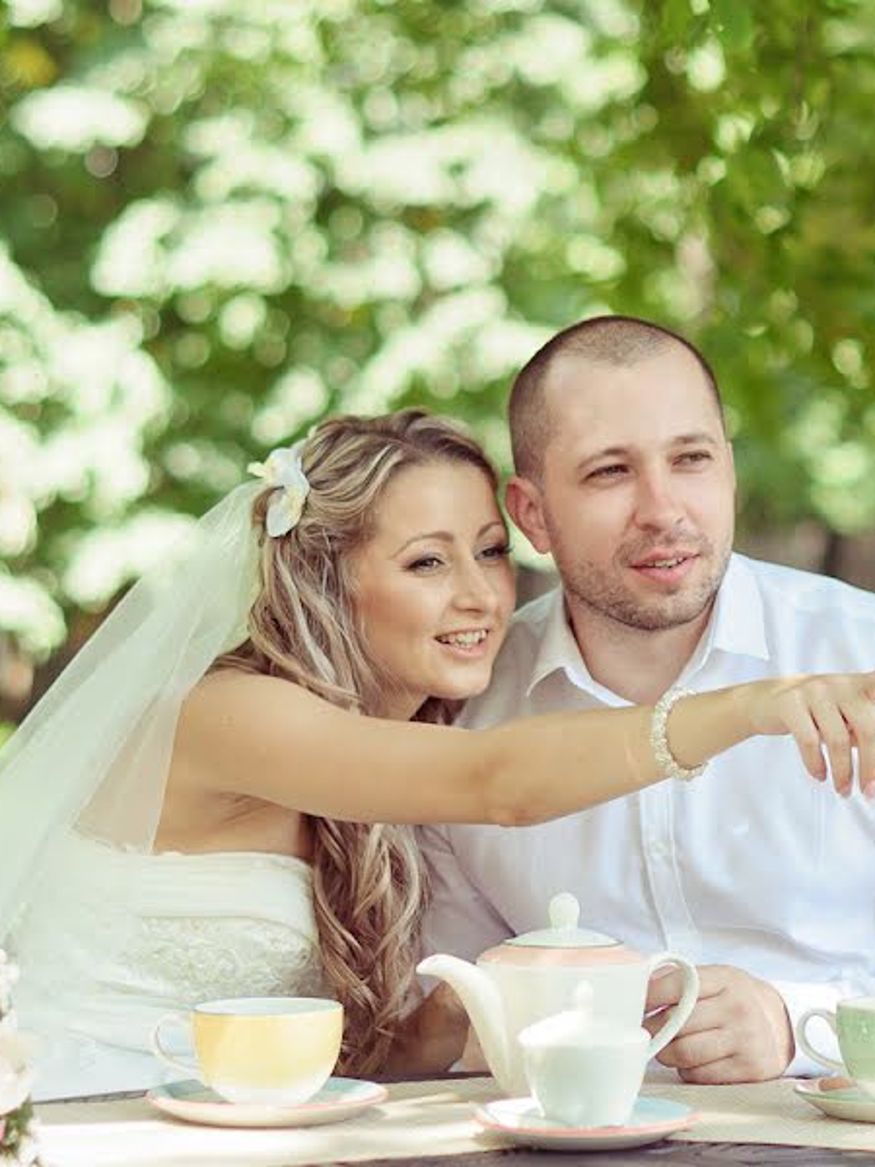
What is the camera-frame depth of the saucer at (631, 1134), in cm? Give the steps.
Edge pixels: (477, 1123), (692, 1120)
Physical size parallel to the image plane ≈ 25.5 cm
Size in pixels = √((692 - 477)² + (1123 - 1120)²) = 215 px
Focal length ≈ 2250 px
Distance = focal length × physical size / size in pixels = 2250 × 25.5 / 215 = 266.9 cm
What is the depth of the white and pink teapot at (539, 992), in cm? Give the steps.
Edge pixels: (485, 1065), (693, 966)
Physical size parallel to the image plane ≈ 28.6 cm
Size in pixels = √((693 - 485)² + (1065 - 966)²) = 230 px
Distance = focal length × physical size / size in pixels = 2250 × 28.6 / 230 = 279.8 cm
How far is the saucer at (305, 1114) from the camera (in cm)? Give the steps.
Edge pixels: (149, 1103), (386, 1097)
Physical size parallel to the image plane ≈ 30.6 cm
Size in pixels = √((386 - 149)² + (1103 - 1097)²) = 237 px
Distance = focal length × physical size / size in pixels = 2250 × 30.6 / 237 = 290.5 cm
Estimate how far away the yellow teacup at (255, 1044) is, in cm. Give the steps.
Edge pixels: (167, 1057), (337, 1063)
Physical size parallel to the image plane ≈ 21.5 cm
Size in pixels = √((337 - 167)² + (1063 - 1057)²) = 170 px
Distance = focal length × physical size / size in pixels = 2250 × 21.5 / 170 = 284.6 cm
